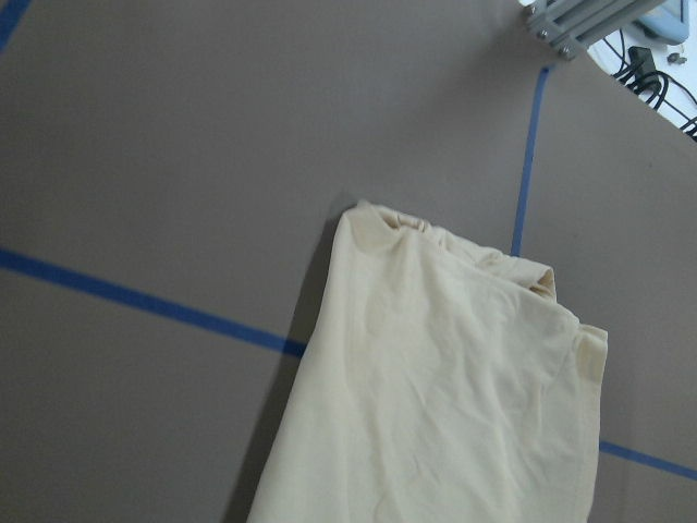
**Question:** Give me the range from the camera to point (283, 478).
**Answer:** 11.9 in

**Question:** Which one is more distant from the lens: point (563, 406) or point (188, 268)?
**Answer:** point (563, 406)

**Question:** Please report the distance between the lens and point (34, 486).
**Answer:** 9.9 in

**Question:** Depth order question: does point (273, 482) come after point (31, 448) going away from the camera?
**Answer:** yes

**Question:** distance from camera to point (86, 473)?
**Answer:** 10.3 in

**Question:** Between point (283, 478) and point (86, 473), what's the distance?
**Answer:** 4.2 in

